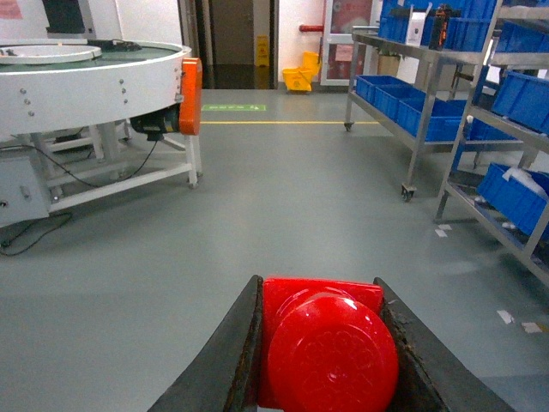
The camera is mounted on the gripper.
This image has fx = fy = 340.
In the comparison between point <432, 57> and point <497, 103>, the closer to the camera is point <497, 103>.
In the comparison between point <530, 193> and point <194, 75>, the closer to the camera is point <530, 193>.
In the comparison between point <528, 113> and point <106, 138>, the closer to the camera is point <528, 113>.
From where the picture was taken, point <448, 192> is about 1.9 m away.
